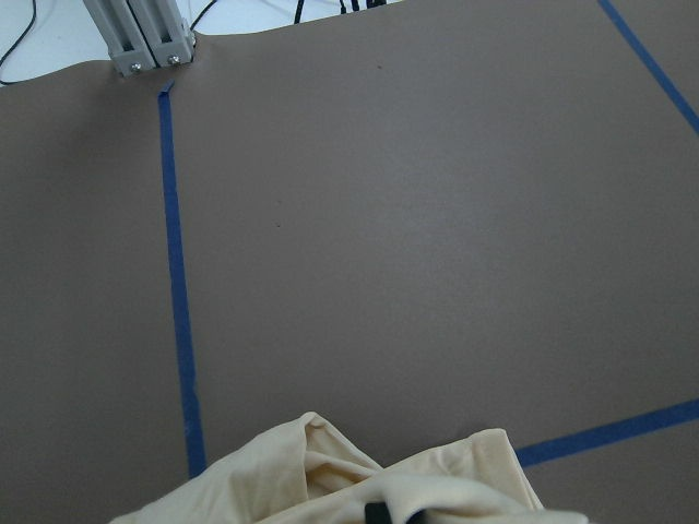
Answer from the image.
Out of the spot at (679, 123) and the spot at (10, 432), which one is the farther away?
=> the spot at (679, 123)
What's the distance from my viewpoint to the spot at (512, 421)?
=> 0.284 m
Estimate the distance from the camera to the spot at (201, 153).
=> 0.396 m
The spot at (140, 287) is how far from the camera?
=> 0.341 m
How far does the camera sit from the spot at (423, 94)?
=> 0.413 m
